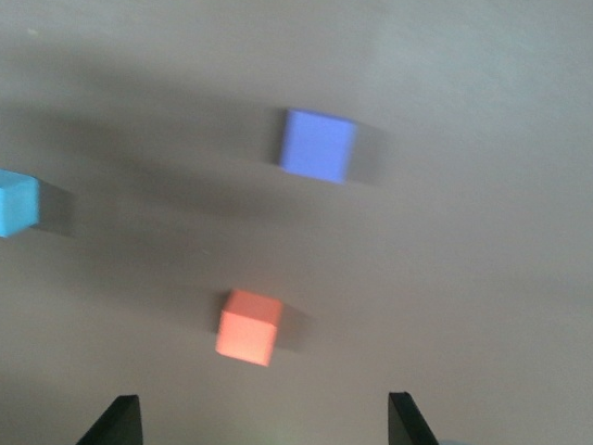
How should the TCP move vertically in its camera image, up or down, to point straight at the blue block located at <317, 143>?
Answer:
up
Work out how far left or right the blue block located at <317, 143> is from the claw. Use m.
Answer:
right by 0.038 meters
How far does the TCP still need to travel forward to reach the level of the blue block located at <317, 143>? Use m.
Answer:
0.262 meters
